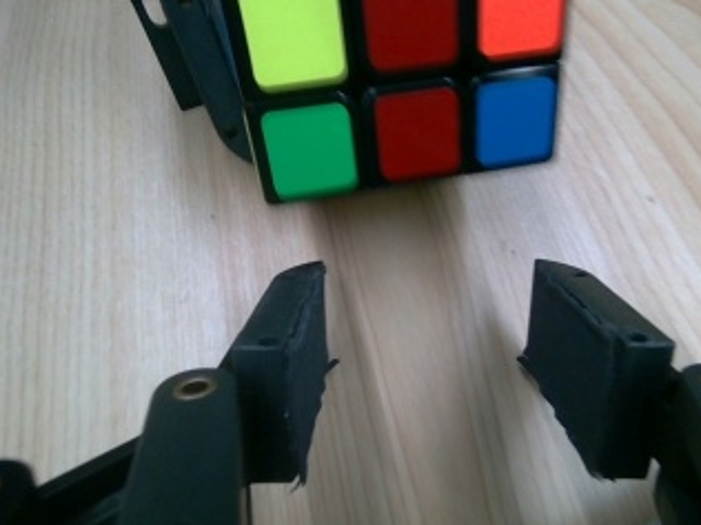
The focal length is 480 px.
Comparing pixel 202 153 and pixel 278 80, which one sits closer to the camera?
pixel 278 80

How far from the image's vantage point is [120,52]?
0.151 metres

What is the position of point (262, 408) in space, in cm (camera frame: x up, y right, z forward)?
(-2.0, -1.2, 6.9)

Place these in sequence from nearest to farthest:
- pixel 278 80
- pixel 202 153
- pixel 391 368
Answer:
pixel 278 80 < pixel 391 368 < pixel 202 153

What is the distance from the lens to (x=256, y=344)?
67mm

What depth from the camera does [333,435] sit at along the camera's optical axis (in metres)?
0.103

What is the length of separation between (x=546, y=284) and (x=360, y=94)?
49mm

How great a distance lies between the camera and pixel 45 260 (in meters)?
0.122

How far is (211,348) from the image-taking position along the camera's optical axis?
0.112 meters

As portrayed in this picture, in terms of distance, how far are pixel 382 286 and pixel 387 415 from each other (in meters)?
0.030

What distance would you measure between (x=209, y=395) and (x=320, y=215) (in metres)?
0.069

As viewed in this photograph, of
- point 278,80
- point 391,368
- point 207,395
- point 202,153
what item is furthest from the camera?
point 202,153

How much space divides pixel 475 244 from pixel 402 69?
5.0 cm

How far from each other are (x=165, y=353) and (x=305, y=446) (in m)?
0.050

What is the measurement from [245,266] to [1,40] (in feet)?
0.361

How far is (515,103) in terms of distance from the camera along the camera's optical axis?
0.092 m

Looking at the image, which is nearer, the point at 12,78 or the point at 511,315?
the point at 511,315

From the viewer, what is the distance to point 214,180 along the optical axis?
0.428ft

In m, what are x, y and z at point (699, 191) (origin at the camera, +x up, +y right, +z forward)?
(0.020, 0.096, 0.124)

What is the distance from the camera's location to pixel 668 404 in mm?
63

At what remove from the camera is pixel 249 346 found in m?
0.067

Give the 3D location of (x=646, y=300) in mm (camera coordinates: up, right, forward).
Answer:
(-9, 73, 112)

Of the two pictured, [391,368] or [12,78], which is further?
[12,78]
